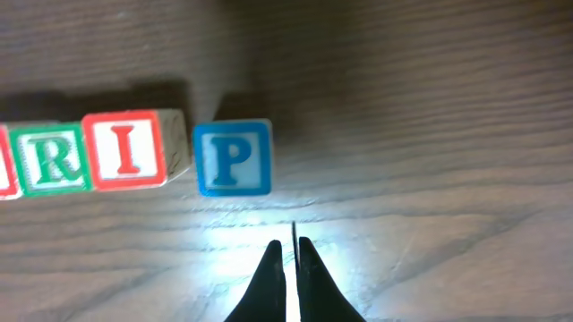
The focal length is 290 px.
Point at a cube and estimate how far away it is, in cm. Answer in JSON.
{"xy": [48, 148], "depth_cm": 11.4}
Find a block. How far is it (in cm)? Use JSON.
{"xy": [231, 142], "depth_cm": 11.4}
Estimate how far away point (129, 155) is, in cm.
11.4
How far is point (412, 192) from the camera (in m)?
0.149
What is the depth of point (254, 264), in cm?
15.5
